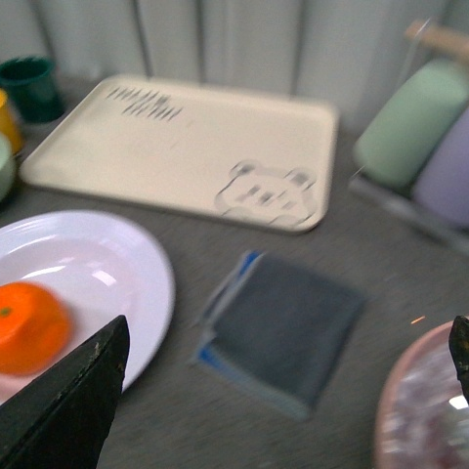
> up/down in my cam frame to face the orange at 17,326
down
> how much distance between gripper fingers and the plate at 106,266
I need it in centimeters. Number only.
32.6
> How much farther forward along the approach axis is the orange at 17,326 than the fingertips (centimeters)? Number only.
14.1
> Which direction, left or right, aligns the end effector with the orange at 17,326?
left
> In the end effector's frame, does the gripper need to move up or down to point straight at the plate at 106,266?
down
